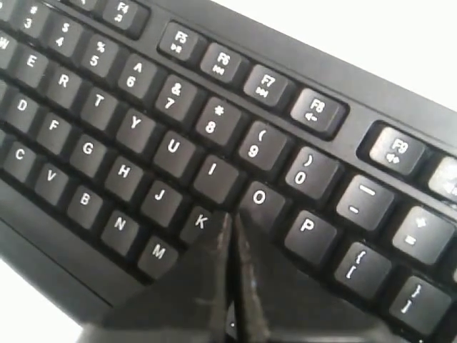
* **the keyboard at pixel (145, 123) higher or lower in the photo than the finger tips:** higher
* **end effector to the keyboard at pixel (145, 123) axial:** 35 millimeters
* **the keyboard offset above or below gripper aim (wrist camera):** 37 millimeters up
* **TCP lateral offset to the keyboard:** 34 millimeters to the left
